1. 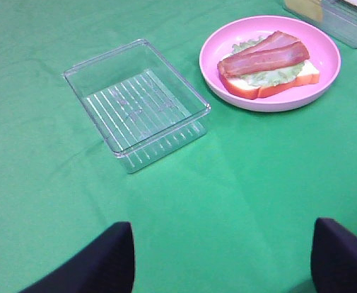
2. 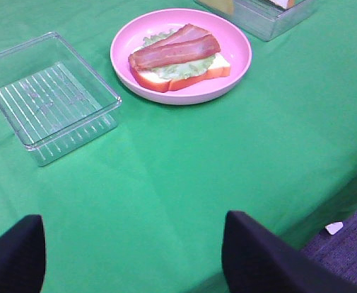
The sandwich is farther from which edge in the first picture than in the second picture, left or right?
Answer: Left
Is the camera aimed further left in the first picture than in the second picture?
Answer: Yes
